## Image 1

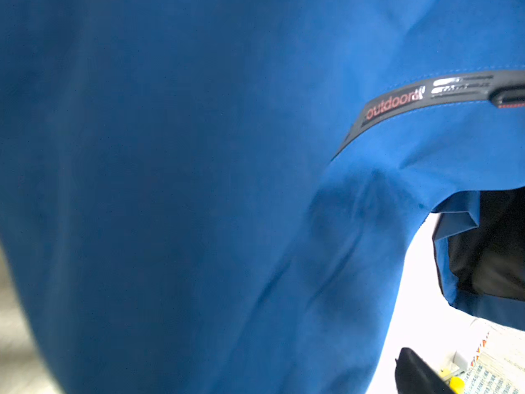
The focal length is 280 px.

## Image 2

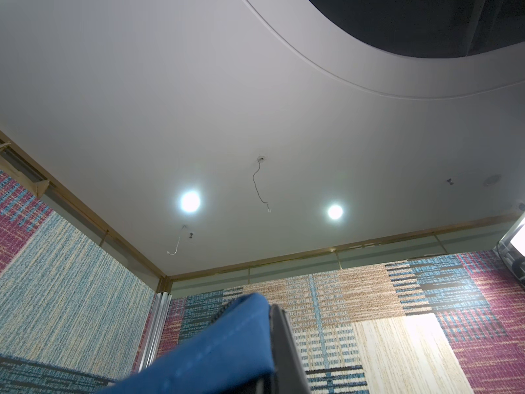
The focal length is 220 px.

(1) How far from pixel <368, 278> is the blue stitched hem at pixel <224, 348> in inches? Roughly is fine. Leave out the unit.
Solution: 26
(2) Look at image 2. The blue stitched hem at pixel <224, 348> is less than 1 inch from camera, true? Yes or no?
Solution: no
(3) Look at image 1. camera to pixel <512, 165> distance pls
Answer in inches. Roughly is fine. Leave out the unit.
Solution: 6
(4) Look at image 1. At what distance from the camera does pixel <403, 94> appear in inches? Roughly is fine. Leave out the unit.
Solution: 5
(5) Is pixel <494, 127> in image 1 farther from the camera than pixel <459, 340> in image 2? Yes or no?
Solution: no
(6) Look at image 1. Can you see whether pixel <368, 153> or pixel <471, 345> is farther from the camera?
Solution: pixel <471, 345>
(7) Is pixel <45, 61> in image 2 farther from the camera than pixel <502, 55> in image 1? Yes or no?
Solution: yes
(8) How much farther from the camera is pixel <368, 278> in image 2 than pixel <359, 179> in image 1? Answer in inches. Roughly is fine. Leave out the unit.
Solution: 19
